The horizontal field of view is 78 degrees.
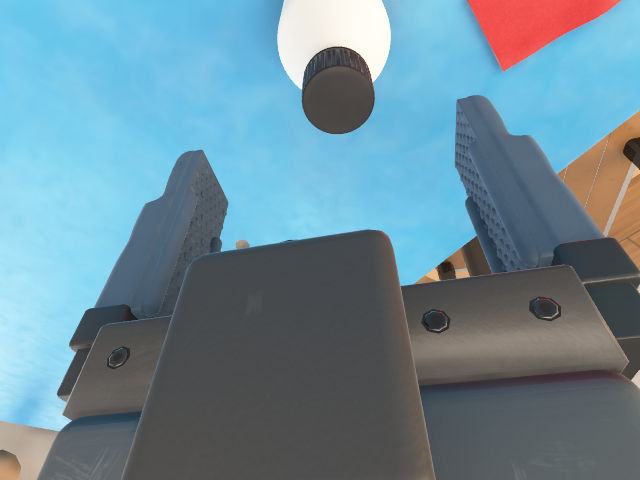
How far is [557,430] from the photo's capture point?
5.2 cm

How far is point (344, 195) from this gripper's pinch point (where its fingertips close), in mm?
323

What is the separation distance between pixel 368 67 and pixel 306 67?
0.034m

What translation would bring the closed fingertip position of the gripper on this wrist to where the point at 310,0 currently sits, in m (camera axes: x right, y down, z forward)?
(-0.010, -0.108, 0.078)

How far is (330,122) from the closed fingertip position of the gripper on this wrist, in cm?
6.4

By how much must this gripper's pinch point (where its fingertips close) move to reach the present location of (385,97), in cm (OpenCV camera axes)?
(6.1, -10.8, 23.4)

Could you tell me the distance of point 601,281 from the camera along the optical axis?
0.251 feet

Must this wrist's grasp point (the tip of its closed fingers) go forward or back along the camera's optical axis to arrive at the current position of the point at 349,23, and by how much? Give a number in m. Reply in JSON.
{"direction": "forward", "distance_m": 0.068}

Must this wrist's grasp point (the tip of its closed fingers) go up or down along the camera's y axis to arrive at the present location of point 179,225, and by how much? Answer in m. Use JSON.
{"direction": "down", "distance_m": 0.029}

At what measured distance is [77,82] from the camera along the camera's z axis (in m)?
0.377

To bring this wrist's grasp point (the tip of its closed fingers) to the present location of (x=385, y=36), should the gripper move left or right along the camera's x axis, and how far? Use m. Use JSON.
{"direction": "right", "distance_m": 0.037}

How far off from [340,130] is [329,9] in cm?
7.3

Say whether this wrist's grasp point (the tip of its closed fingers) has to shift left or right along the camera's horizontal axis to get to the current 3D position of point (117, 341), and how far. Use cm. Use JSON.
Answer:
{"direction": "left", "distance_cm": 4.5}

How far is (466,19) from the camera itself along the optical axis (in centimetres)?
33.9

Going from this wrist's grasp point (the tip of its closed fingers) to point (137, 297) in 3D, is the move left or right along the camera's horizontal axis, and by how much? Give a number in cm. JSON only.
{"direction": "left", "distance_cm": 5.2}

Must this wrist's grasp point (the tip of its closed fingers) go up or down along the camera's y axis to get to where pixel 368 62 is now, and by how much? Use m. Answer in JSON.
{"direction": "up", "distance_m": 0.070}

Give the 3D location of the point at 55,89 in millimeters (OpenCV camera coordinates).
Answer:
(-257, -146, 382)

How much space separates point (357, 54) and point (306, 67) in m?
0.028

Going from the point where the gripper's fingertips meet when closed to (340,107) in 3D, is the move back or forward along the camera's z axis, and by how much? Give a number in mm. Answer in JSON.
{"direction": "forward", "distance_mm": 51}

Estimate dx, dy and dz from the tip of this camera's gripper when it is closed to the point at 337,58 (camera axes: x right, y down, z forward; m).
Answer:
(0.005, -0.057, 0.041)
